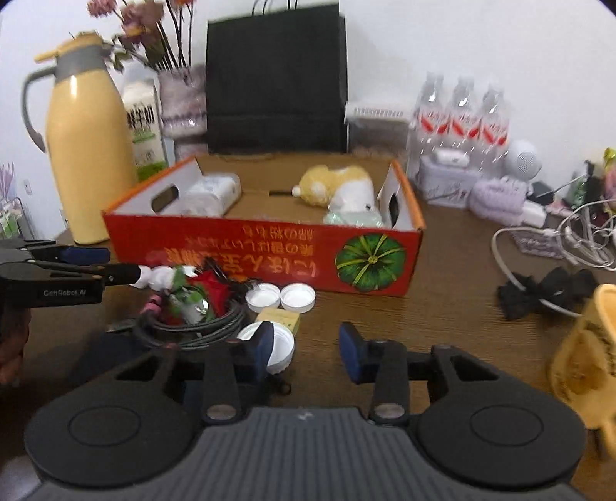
| distant one of the spot at x=342, y=133, the spot at x=91, y=149 | spot at x=342, y=133 |
| which farther the spot at x=169, y=132 vs the spot at x=146, y=338 | spot at x=169, y=132 |
| depth separation the spot at x=127, y=417 to the spot at x=321, y=150 (millimeters) | 403 |
| the spot at x=443, y=212 depth (from camera) (millimeters) | 401 |
| measured distance the spot at x=169, y=132 to the spot at x=127, y=417 (millimeters) | 563 |
